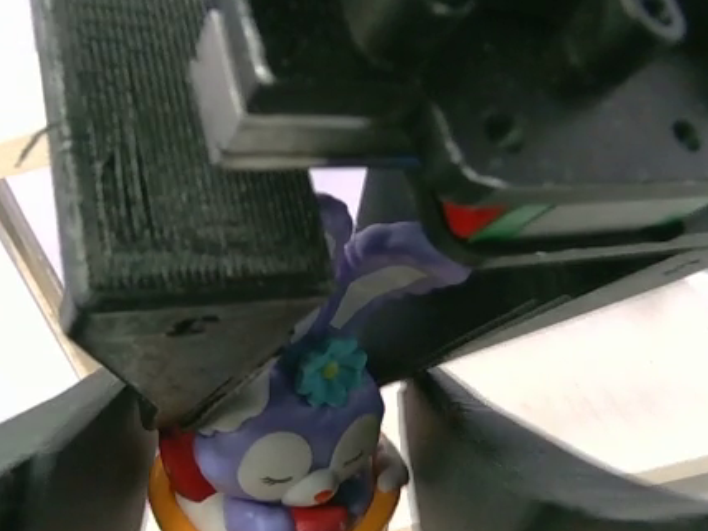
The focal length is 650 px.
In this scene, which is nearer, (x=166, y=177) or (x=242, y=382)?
(x=166, y=177)

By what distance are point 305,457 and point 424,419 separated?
0.028 meters

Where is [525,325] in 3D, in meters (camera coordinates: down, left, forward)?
(0.010, -0.027, 0.106)

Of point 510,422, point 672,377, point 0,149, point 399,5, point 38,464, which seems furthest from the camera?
point 672,377

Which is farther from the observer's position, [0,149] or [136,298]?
[0,149]

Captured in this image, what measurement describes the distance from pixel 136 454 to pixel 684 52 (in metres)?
0.111

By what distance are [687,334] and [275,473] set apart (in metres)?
0.453

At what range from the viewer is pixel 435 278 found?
0.099 m

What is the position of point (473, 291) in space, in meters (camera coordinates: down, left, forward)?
(0.004, -0.019, 0.103)

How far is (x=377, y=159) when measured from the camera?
0.175 ft

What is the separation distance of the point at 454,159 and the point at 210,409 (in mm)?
68

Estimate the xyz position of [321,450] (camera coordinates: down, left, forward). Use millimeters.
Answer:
(31, 6, 109)

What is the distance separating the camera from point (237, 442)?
0.105m

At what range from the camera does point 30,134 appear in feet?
0.814

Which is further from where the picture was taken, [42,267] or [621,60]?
[42,267]

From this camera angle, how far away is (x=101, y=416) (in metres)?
0.103

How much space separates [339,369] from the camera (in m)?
0.107

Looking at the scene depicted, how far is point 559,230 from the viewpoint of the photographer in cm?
6.5

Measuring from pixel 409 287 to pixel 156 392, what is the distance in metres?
0.042

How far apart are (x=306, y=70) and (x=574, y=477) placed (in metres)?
0.059

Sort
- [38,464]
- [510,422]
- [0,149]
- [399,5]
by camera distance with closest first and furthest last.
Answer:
1. [399,5]
2. [38,464]
3. [510,422]
4. [0,149]

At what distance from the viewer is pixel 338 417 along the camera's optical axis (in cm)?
10.9

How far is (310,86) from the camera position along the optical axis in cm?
4.6
